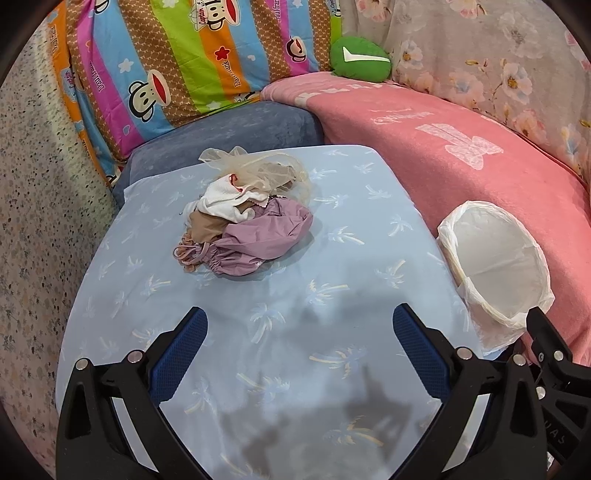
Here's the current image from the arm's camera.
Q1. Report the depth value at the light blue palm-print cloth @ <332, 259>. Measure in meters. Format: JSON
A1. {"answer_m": 0.300}

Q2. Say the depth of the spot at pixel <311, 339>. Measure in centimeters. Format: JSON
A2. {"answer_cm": 23.0}

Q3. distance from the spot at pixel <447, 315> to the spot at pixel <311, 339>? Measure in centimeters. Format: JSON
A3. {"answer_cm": 16.9}

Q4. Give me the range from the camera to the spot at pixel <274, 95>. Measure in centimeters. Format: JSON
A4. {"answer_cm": 89.1}

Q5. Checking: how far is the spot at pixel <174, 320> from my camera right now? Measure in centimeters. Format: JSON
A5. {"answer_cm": 25.2}

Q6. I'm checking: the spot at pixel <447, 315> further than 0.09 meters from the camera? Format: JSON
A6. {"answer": true}

